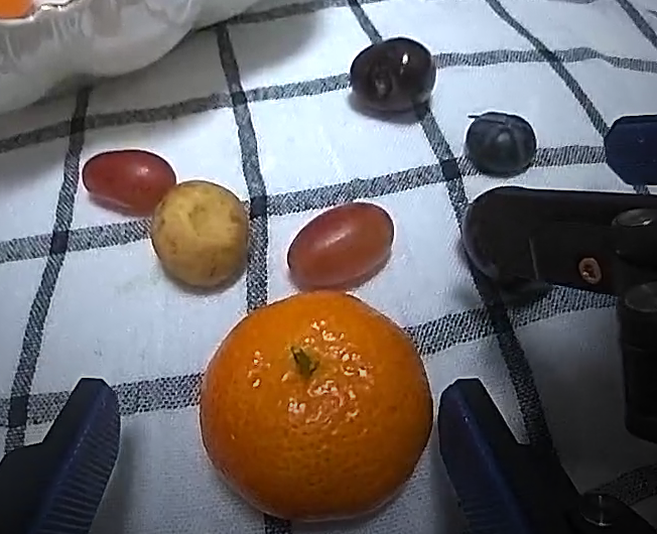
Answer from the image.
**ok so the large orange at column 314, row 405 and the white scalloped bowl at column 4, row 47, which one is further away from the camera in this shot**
the white scalloped bowl

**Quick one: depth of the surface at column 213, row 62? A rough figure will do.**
22 cm

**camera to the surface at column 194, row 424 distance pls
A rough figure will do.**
14 cm

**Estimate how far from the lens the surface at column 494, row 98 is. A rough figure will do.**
21 cm

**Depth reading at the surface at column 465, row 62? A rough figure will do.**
22 cm

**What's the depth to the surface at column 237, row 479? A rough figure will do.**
11 cm

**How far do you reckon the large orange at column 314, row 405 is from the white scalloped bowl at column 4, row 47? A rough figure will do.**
13 cm

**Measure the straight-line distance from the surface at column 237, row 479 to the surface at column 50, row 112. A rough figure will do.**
16 cm

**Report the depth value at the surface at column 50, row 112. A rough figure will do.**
21 cm

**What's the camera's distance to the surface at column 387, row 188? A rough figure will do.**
18 cm

